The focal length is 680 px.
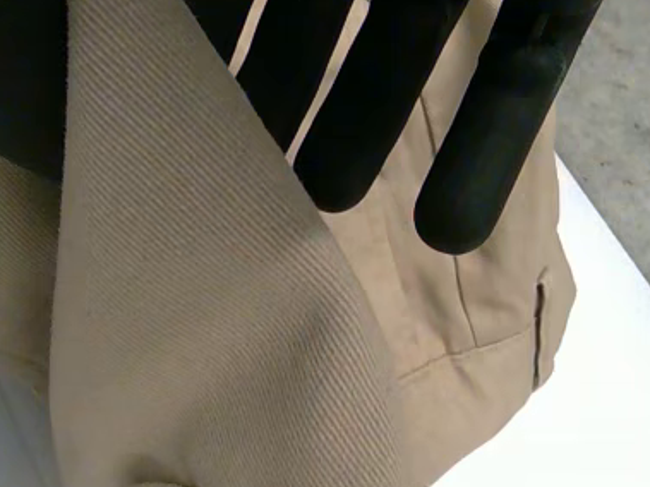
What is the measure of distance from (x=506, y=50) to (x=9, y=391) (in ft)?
0.420

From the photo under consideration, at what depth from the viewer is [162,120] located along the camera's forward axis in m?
0.078

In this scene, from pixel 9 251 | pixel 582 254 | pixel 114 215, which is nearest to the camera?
pixel 114 215

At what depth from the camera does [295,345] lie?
87mm

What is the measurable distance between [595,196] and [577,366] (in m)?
0.253

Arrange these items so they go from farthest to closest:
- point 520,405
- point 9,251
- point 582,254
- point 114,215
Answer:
point 582,254 > point 520,405 > point 9,251 > point 114,215

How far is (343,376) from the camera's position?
0.284ft

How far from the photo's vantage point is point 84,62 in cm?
7.3

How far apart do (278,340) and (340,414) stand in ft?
0.040

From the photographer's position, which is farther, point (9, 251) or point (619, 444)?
point (619, 444)

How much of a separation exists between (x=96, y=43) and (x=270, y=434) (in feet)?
0.177

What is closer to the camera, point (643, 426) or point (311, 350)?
point (311, 350)

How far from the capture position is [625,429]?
0.393 meters

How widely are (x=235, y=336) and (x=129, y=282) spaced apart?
16 millimetres

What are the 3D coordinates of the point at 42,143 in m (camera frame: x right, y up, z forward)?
(-0.034, 0.012, 0.079)

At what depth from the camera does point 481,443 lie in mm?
285

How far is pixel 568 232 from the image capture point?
521 mm

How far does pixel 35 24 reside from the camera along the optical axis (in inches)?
2.56

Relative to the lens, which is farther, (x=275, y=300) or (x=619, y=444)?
(x=619, y=444)

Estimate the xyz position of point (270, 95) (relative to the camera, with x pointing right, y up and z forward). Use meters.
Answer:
(-0.011, 0.029, 0.130)

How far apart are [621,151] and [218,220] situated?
22.54 inches

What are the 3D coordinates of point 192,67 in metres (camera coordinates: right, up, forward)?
(-0.015, 0.020, 0.077)

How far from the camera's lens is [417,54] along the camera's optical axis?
0.127 meters
